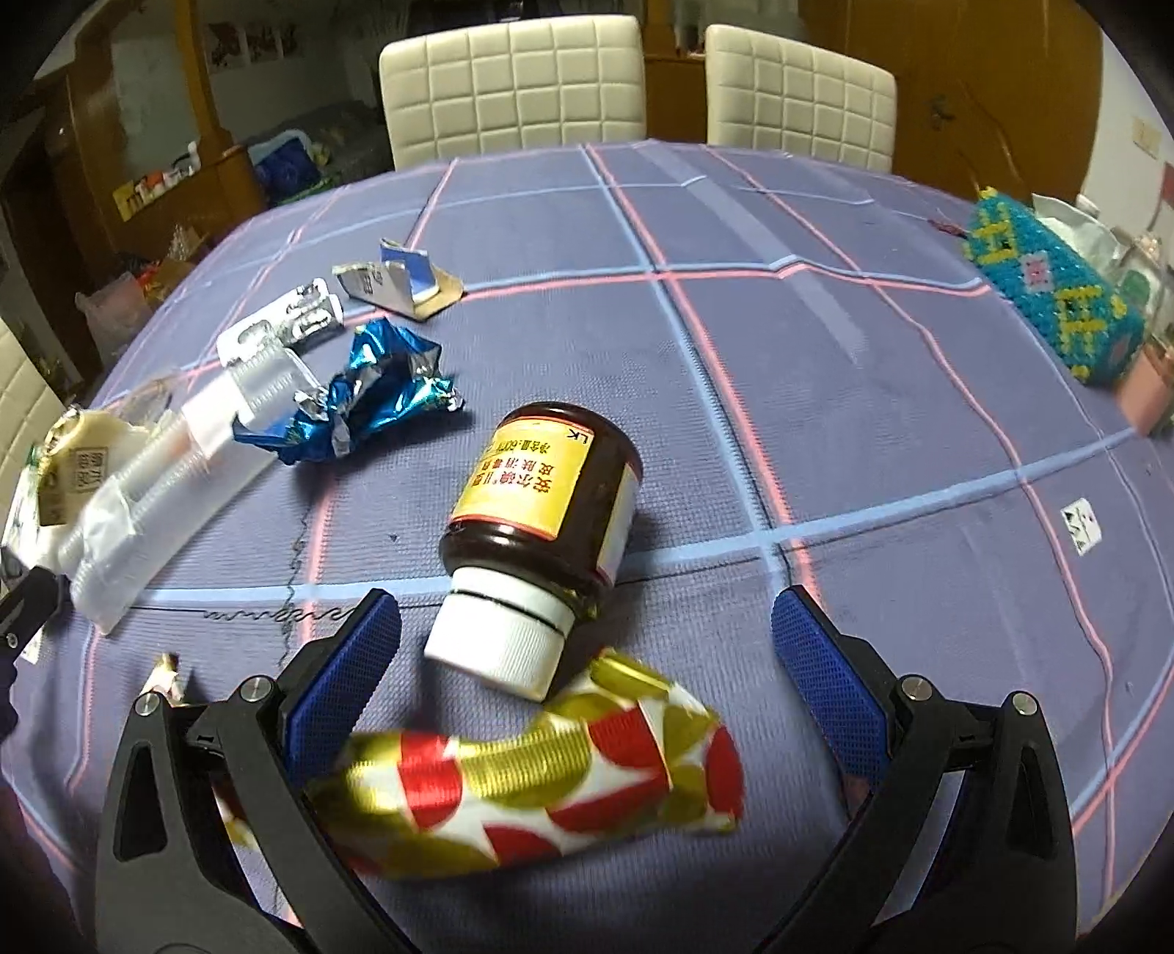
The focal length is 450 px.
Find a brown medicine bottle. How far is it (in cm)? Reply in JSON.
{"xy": [532, 544], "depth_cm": 9.2}
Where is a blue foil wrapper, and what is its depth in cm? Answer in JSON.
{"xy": [389, 382], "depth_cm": 15.8}
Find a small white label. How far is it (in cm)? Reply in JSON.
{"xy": [625, 498], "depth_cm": 11.2}
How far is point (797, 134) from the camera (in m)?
0.543
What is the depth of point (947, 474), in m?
0.146
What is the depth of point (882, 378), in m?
0.182
